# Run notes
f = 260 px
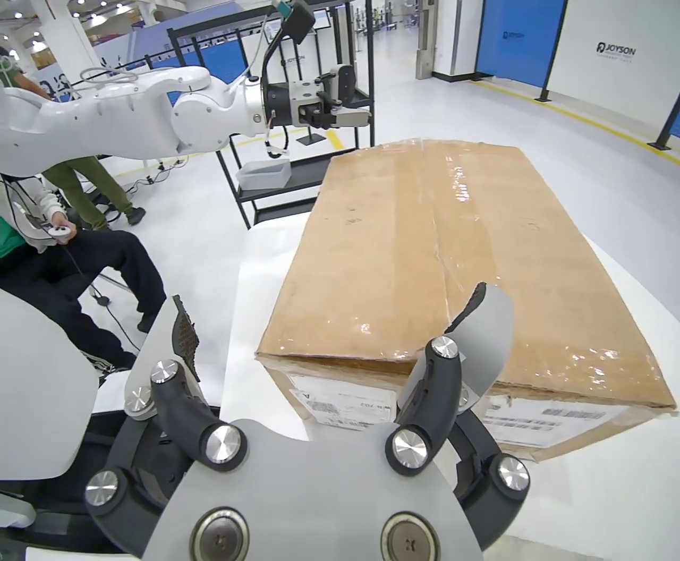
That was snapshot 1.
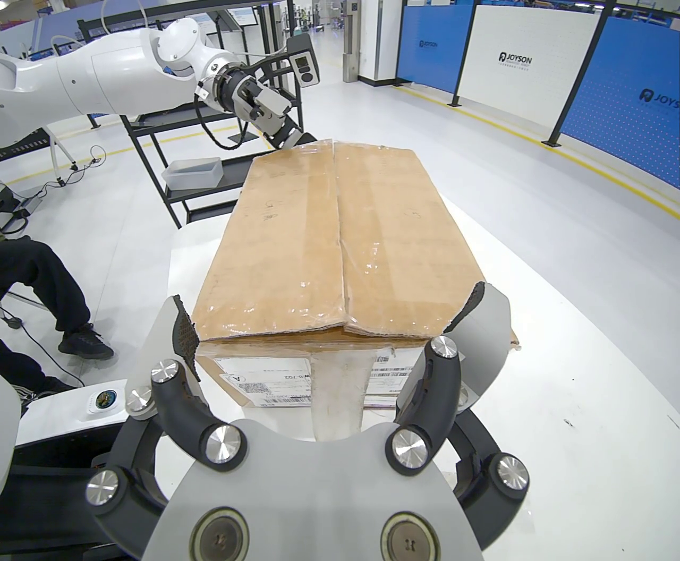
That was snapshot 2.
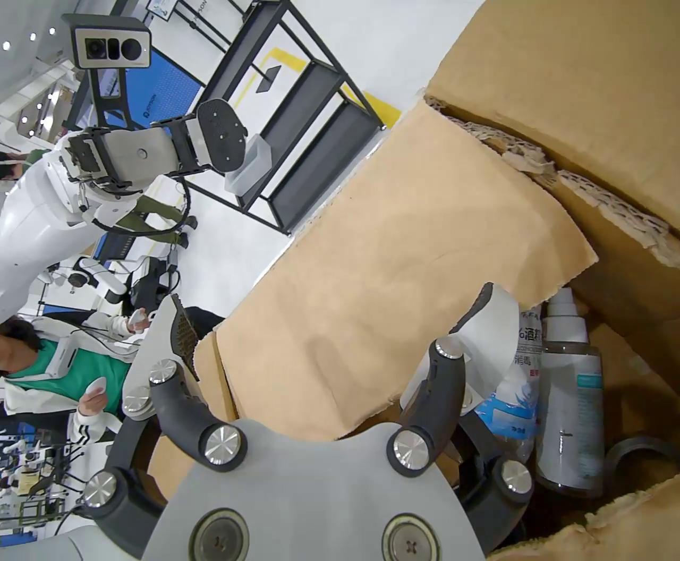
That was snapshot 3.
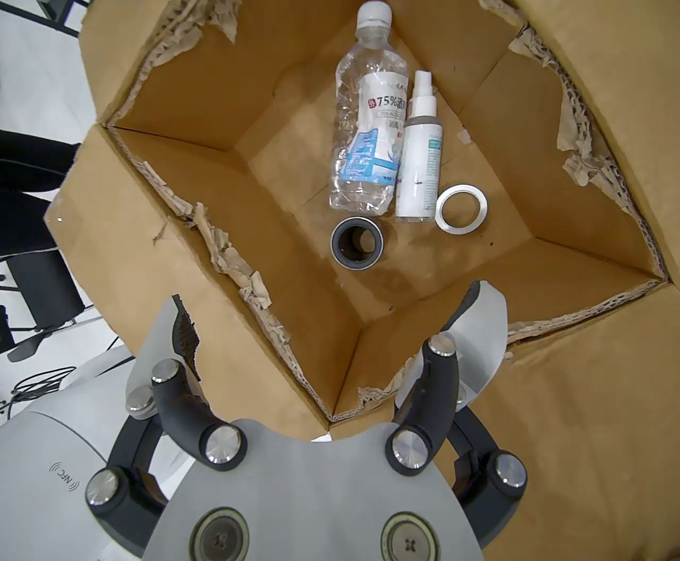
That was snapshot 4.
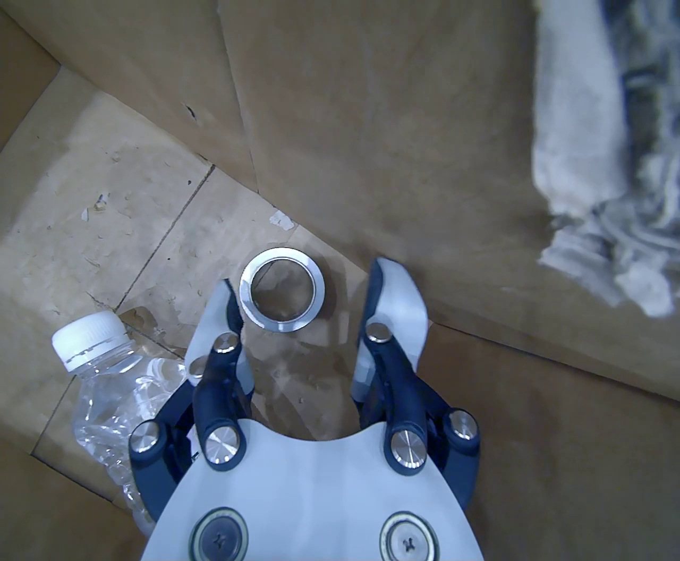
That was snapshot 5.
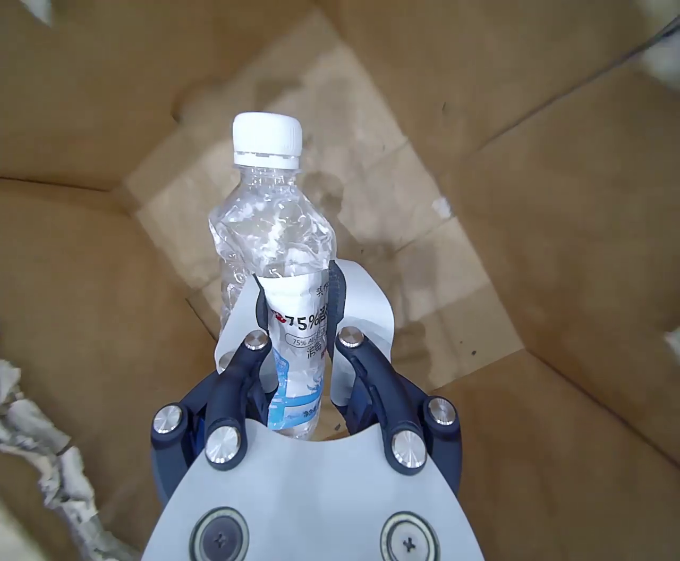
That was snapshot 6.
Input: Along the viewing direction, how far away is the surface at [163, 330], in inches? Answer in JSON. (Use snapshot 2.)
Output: {"result_in": 3.8}
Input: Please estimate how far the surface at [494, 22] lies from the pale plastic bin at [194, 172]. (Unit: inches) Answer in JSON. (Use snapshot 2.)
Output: {"result_in": 133.7}
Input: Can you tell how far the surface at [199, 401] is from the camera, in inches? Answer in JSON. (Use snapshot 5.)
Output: {"result_in": 2.6}
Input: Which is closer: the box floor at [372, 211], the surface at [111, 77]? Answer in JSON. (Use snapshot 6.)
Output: {"result": "surface at [111, 77]"}
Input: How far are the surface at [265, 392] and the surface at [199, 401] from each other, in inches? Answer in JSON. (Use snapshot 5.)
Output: {"result_in": 4.3}
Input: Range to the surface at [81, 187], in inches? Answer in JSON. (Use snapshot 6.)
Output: {"result_in": 7.3}
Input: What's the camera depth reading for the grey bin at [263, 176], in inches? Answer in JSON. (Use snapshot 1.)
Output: {"result_in": 53.5}
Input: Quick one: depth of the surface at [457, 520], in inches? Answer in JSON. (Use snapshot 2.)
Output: {"result_in": 1.9}
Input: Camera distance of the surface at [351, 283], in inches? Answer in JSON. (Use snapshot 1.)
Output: {"result_in": 7.6}
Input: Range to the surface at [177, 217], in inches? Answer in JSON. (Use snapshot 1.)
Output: {"result_in": 80.5}
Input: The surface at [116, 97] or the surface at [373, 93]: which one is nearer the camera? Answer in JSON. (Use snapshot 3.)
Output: {"result": "surface at [116, 97]"}
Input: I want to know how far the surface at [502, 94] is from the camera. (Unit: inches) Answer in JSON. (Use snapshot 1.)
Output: {"result_in": 116.6}
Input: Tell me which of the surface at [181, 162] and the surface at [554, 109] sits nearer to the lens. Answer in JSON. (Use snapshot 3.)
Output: {"result": "surface at [554, 109]"}
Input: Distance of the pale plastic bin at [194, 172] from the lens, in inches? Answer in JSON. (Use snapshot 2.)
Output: {"result_in": 50.8}
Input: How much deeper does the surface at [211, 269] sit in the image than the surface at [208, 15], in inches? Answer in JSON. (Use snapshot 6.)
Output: {"result_in": 3.9}
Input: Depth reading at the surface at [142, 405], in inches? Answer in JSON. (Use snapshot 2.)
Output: {"result_in": 2.9}
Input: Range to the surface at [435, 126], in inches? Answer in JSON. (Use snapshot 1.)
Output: {"result_in": 98.9}
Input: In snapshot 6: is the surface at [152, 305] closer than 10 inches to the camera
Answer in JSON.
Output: {"result": true}
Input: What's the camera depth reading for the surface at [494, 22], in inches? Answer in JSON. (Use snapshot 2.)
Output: {"result_in": 92.8}
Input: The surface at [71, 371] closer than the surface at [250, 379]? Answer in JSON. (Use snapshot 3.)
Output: {"result": false}
